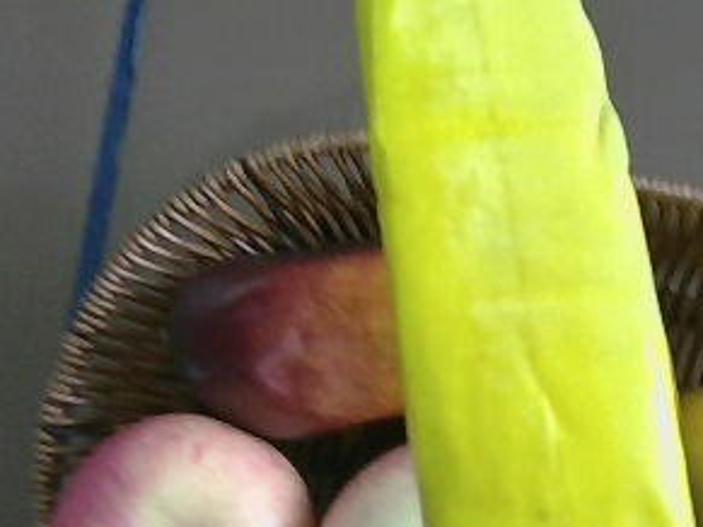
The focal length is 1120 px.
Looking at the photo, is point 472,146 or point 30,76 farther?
point 30,76

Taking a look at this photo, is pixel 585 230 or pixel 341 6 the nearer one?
pixel 585 230

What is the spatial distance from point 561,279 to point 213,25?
1.047ft

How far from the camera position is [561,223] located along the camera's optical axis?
0.124 metres

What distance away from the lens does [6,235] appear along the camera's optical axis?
0.448 meters

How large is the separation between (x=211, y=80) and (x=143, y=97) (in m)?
0.028

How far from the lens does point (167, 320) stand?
0.372m

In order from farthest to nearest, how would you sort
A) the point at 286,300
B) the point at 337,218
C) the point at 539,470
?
the point at 337,218
the point at 286,300
the point at 539,470

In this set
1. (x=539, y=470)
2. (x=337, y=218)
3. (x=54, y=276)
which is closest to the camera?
(x=539, y=470)

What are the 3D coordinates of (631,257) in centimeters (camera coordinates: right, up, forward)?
(3.2, 0.1, 12.6)

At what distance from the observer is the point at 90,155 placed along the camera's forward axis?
17.19 inches

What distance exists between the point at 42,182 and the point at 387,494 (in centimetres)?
19.8

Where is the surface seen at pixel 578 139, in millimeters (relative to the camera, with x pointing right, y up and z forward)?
(26, 14, 126)

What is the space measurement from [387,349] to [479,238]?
0.701ft

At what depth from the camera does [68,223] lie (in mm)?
440

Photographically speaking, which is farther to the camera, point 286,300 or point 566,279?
point 286,300

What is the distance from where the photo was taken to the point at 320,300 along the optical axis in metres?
0.341

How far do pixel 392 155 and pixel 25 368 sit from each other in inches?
13.52

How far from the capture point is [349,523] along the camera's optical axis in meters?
0.329

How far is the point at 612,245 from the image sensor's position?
125mm

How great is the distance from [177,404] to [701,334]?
0.182 metres

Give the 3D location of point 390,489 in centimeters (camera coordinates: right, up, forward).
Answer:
(1.2, -6.5, 33.0)

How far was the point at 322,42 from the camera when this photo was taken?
40.7cm
